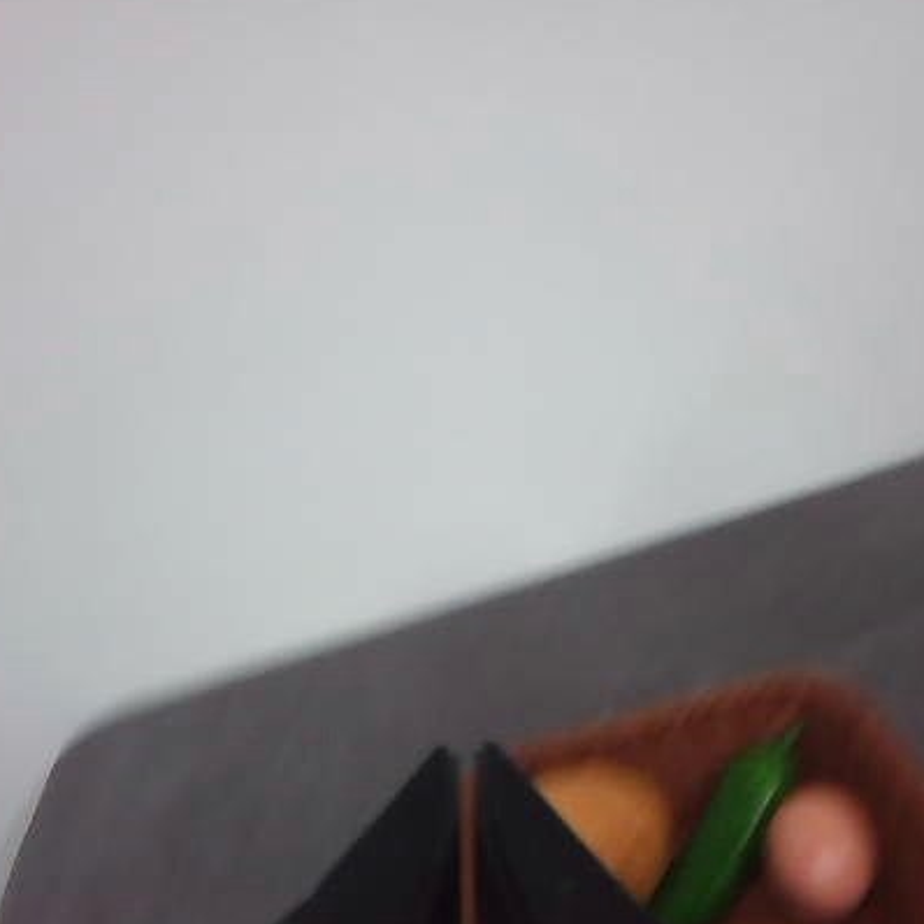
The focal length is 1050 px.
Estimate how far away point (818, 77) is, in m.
0.694
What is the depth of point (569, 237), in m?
0.704
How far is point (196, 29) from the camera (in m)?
0.625
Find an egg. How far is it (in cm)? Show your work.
Location: (818, 836)
Edges: (820, 783), (820, 920)
Span in pixels = 920 - 783 = 137 px
Actual span: about 5.5 cm
Distance = focal length * actual span / span in pixels = 1050 * 5.5 / 137 = 42.2 cm
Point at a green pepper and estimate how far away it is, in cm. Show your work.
Location: (695, 894)
Edges: (704, 811), (760, 843)
Span in pixels = sqrt((760 - 704)^2 + (843 - 811)^2) = 64 px
Actual span: about 2.7 cm
Distance = focal length * actual span / span in pixels = 1050 * 2.7 / 64 = 44.3 cm
